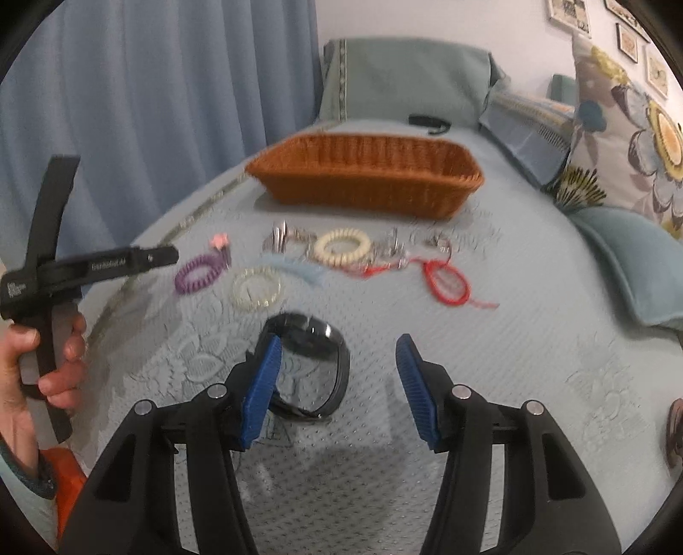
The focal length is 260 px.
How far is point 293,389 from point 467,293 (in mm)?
159

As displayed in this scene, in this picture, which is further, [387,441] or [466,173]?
[466,173]

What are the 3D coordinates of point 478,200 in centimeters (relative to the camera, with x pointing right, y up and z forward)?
(20.6, 11.4, 34.0)

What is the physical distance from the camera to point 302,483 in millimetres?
112

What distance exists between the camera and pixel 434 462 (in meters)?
0.115

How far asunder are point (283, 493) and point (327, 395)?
70 millimetres

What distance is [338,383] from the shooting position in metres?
0.150

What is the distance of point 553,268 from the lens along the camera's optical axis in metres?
0.226

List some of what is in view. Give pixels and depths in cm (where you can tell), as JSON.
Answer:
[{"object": "flowered pillow", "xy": [632, 128]}, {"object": "black watch", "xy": [312, 367], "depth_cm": 17.1}, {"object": "blue cushion", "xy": [636, 265]}]

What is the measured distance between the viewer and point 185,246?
300mm

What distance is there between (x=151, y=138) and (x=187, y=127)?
0.095 meters

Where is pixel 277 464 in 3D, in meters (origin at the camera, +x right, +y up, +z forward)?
(-0.036, -0.108, 0.121)

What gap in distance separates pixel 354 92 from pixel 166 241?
3.569ft

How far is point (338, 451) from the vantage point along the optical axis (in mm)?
127

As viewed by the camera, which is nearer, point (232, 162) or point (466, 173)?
point (466, 173)

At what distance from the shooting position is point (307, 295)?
8.72 inches

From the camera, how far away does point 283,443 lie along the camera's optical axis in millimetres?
131

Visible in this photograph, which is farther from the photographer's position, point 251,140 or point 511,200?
point 251,140
